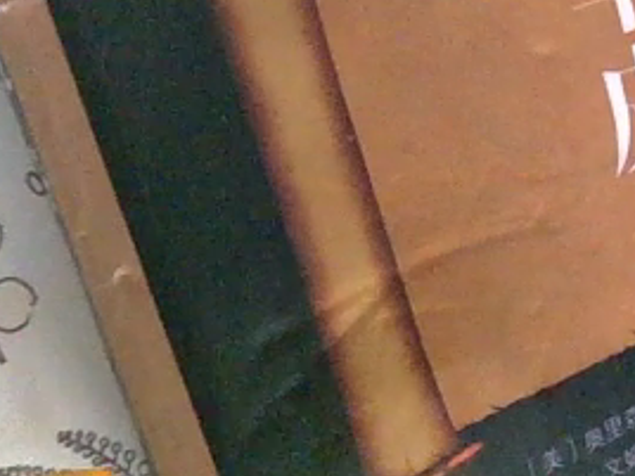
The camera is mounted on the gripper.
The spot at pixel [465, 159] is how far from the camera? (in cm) About 11.0 cm
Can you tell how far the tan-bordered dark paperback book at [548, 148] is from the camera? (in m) About 0.114 m
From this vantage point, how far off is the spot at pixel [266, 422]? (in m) About 0.106 m
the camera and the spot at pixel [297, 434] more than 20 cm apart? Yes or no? No
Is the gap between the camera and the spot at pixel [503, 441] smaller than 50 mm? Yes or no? No
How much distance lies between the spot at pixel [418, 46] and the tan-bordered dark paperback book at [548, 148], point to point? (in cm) About 2.1 cm
